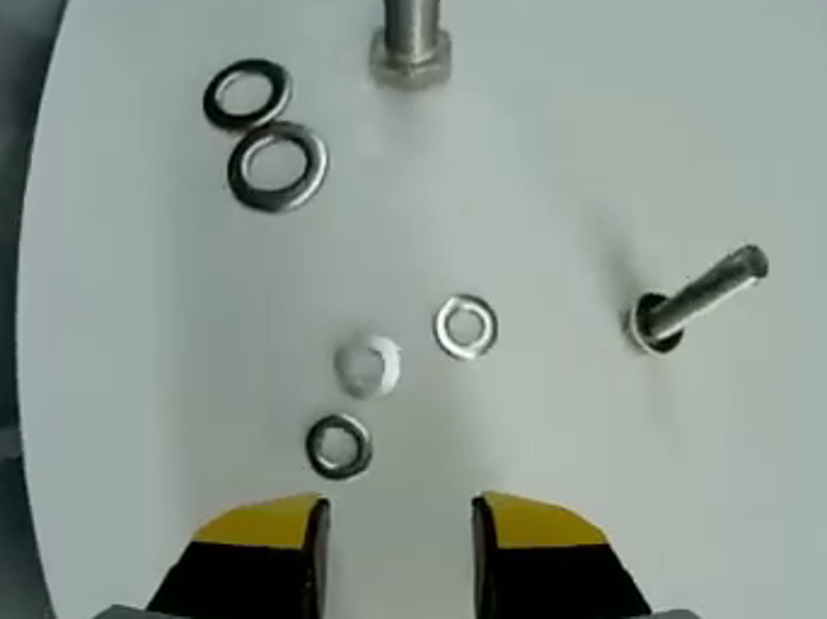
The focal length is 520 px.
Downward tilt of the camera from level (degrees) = 74
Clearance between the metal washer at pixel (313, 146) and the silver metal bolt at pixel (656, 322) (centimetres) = 10.9
